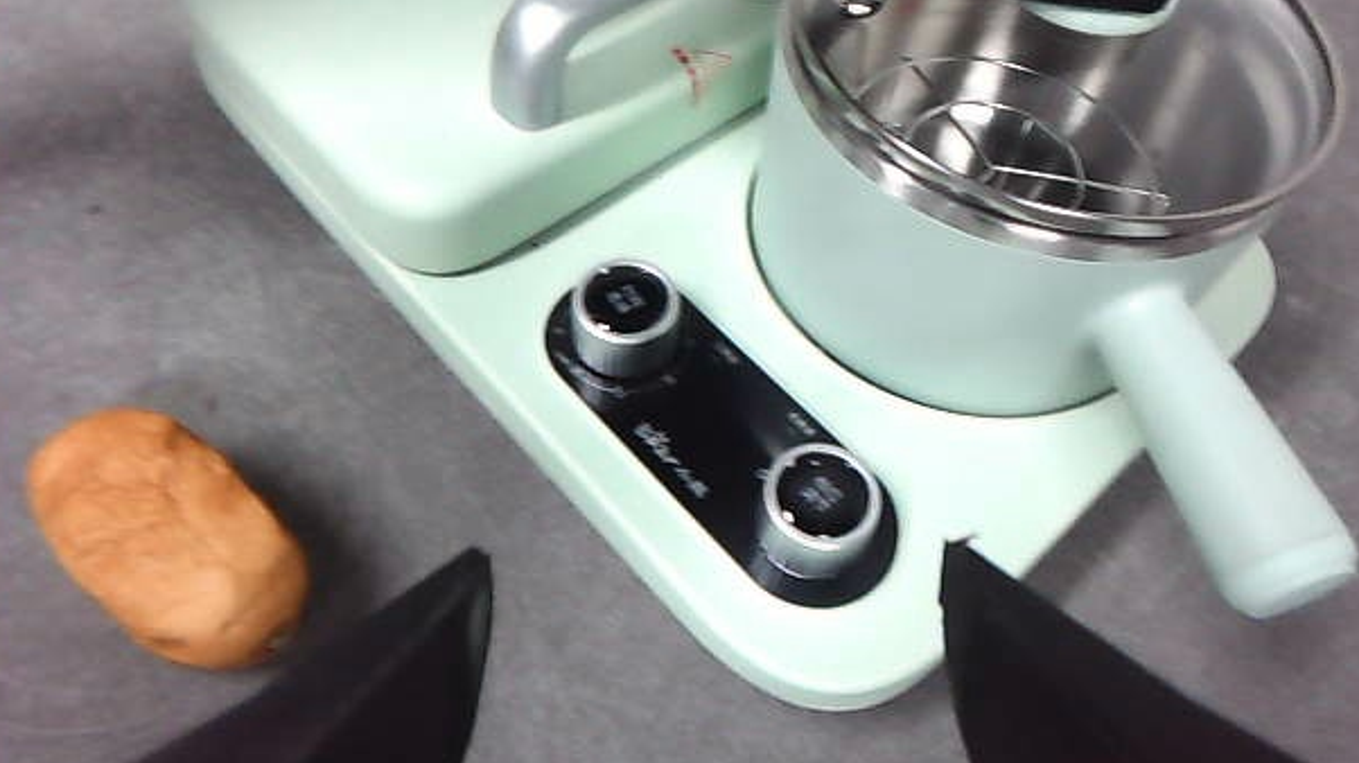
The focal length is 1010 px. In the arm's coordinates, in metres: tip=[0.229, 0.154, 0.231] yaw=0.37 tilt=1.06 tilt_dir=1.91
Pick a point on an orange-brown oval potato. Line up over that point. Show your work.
Orange-brown oval potato: pixel (145, 513)
Spot straight below the gripper: below the image
Offset right in the image ≈ -0.155 m
Offset up in the image ≈ 0.091 m
Image right, in the arm's axes = (cos(yaw), sin(yaw)) = (cos(0.37), sin(0.37)) = (0.932, 0.362)
Image up, in the arm's axes = (-sin(yaw), cos(yaw)) = (-0.362, 0.932)
Move = offset right × image right + offset up × image up = -0.155 × (0.932, 0.362) + 0.091 × (-0.362, 0.932) = (-0.177, 0.029) m
Goal = tip + move = (0.229, 0.154) + (-0.177, 0.029) = (0.052, 0.183) m
Distance to move = √((-0.177)² + 0.029²) = 0.179 m
Lined up to begin with (within 0.02 m)? 0.179 ≥ 0.02, so no
